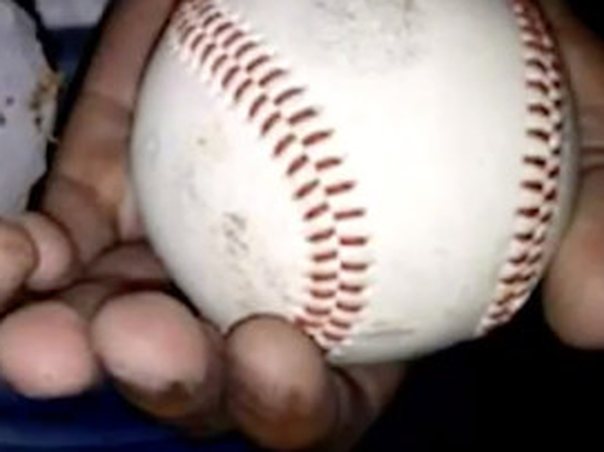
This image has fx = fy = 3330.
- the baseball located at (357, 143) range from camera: 21.4 inches
